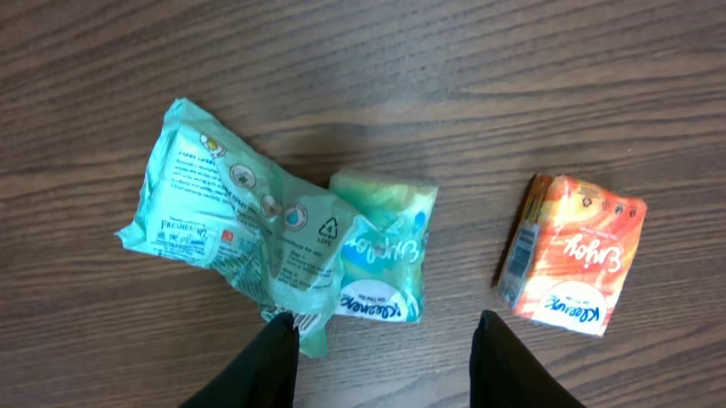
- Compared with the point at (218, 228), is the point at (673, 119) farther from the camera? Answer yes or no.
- yes
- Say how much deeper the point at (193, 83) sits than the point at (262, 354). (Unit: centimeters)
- 11.9 cm
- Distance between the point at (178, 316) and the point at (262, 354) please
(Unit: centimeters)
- 17.1 cm
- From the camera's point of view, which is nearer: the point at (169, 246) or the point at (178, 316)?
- the point at (169, 246)
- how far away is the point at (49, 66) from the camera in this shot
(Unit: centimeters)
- 18.4 cm
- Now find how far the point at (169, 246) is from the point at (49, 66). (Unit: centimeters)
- 11.3 cm
